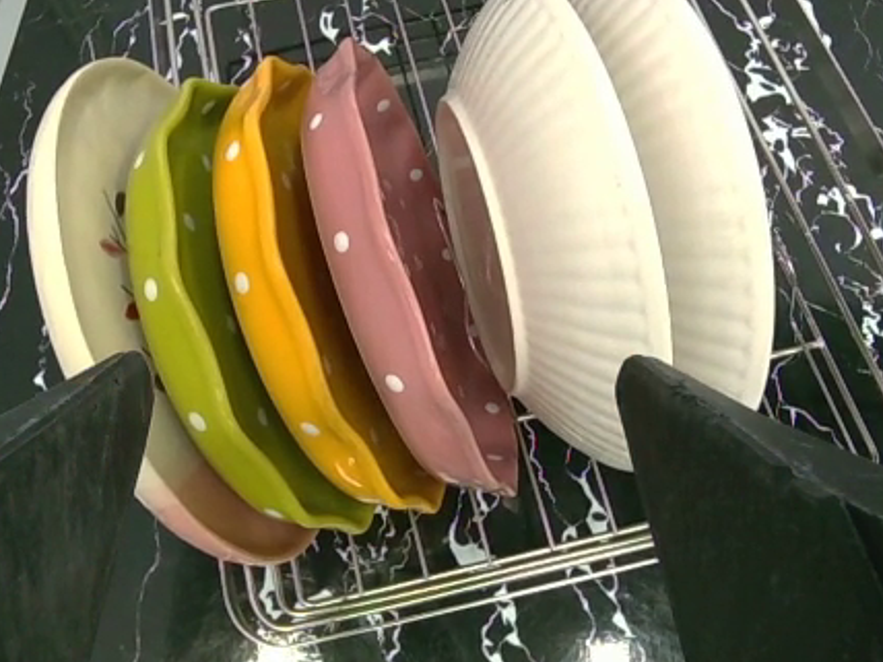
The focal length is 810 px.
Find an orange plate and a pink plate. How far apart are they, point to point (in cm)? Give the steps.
Orange plate: at (275, 289), depth ≈ 24.7 cm
Pink plate: at (399, 289), depth ≈ 24.7 cm
Gap across the image ≈ 3.8 cm
Depth gap = 24.7 − 24.7 = 0.0 cm
Total distance = √(gap across the image² + depth gap²) = √(3.8² + 0.0²) = 3.8 cm
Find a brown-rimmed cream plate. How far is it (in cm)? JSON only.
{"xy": [79, 207], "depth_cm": 24.8}
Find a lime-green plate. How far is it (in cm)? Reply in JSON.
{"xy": [182, 320], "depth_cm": 24.6}
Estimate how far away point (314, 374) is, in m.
0.249
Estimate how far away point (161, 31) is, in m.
0.536
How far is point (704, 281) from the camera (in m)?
0.244
